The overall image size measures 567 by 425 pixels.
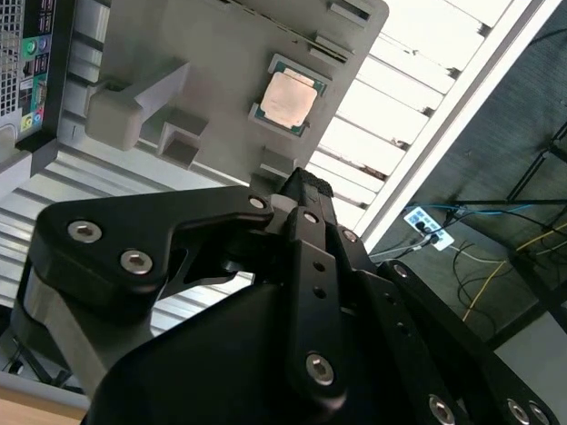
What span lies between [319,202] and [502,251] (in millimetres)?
1488

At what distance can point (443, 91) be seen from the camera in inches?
13.22

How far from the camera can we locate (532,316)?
1.575m

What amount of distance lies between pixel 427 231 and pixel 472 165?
0.289m

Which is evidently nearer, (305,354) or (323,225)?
(305,354)

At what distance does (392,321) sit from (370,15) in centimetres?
26.5

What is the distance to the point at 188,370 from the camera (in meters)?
0.061

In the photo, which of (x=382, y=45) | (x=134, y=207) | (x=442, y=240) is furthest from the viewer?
(x=442, y=240)

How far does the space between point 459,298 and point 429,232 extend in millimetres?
434

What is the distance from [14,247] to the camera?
457 mm

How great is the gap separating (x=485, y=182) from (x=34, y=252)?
143.8 cm

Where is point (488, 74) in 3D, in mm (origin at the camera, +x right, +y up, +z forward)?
(187, 126, 325)

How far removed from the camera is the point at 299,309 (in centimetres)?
7.7

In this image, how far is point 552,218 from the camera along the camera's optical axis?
1.313 meters

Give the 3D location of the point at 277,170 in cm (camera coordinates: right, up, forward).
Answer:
(-0.6, 4.0, 33.7)

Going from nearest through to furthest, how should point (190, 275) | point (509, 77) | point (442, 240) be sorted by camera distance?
1. point (190, 275)
2. point (509, 77)
3. point (442, 240)

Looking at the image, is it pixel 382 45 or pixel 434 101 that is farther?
pixel 434 101

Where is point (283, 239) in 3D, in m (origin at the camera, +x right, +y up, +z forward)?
(0.000, -0.008, 0.114)

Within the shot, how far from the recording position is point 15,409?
2.348ft

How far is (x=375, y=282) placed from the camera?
0.333 feet

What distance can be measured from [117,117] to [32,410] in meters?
0.794

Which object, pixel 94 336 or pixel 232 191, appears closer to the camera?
pixel 94 336

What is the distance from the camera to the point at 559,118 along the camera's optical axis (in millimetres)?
1152
